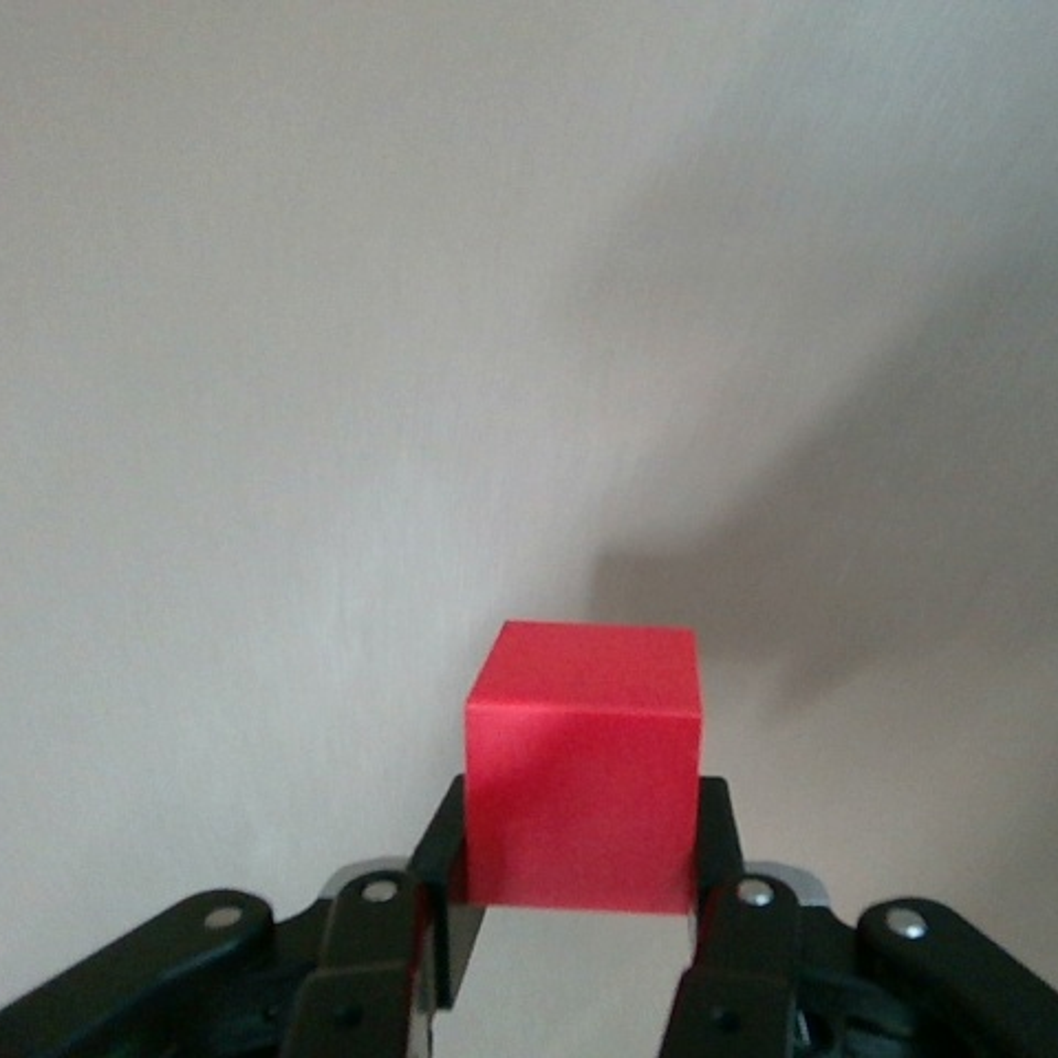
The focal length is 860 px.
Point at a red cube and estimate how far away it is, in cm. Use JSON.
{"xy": [583, 717], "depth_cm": 12.5}
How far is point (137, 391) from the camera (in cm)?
20.8
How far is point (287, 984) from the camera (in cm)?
10.6
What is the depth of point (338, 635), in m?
0.215
